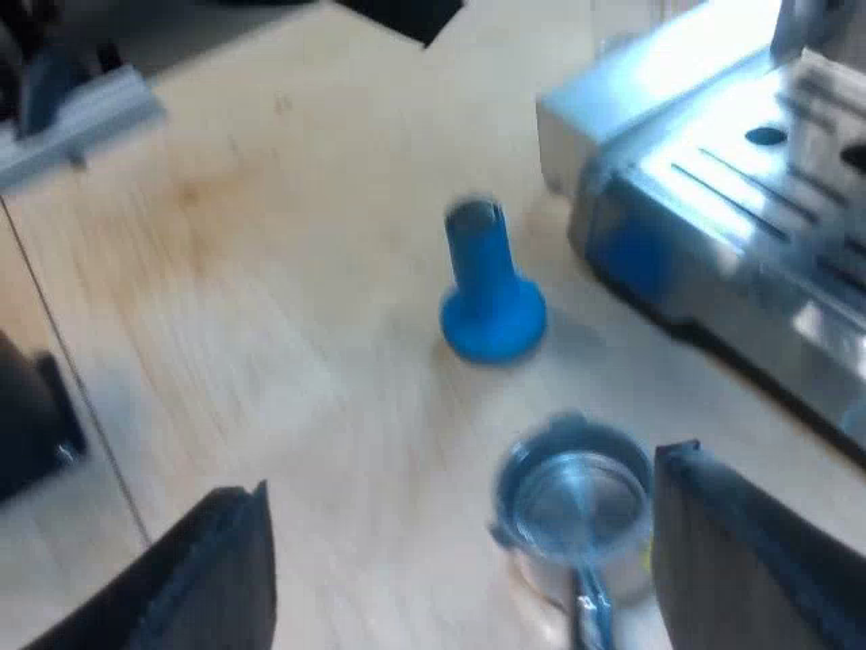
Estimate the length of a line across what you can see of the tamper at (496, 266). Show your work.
True size ≈ 7.4 cm
Endpoints: (491, 366), (500, 206)
Size in pixels = √((500 − 491)² + (366 − 206)²) = 160 px
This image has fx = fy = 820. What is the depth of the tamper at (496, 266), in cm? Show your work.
Depth = focal length × true size / size in pixels = 820 × 7.4 / 160 = 37.9 cm
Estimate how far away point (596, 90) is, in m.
0.414
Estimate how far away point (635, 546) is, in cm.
27.2
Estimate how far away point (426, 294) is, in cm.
41.8
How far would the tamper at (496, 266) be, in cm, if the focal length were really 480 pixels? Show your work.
Depth = focal length × true size / size in pixels = 480 × 7.4 / 160 = 22.2 cm
